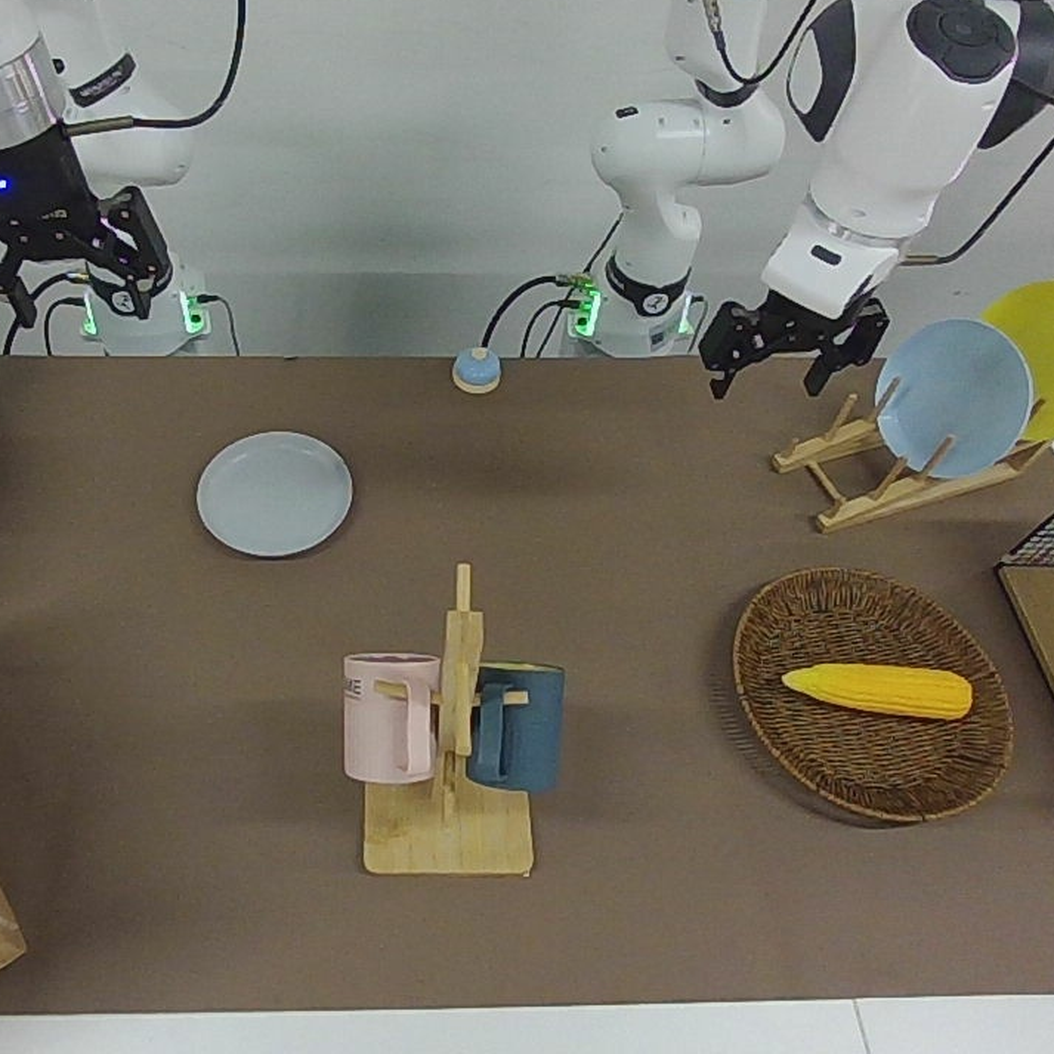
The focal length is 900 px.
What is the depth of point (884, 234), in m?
0.651
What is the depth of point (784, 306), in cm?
74.2
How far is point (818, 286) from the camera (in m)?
0.655
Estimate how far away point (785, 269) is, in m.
0.664
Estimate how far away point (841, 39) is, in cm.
63.3
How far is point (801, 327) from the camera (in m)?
0.771
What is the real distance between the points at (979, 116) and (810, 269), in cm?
13.1
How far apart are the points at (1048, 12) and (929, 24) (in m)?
0.150
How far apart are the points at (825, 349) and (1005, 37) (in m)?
0.273
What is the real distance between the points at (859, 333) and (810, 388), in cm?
7.0
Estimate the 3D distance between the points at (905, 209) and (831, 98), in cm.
9.5
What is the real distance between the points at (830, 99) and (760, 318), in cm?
17.7
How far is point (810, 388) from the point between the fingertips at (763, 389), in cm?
4.3
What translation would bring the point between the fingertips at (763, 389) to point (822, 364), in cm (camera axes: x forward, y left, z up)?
-2.4, -4.4, 1.9
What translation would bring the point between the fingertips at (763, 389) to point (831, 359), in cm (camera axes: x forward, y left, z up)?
-4.5, -4.3, 2.0
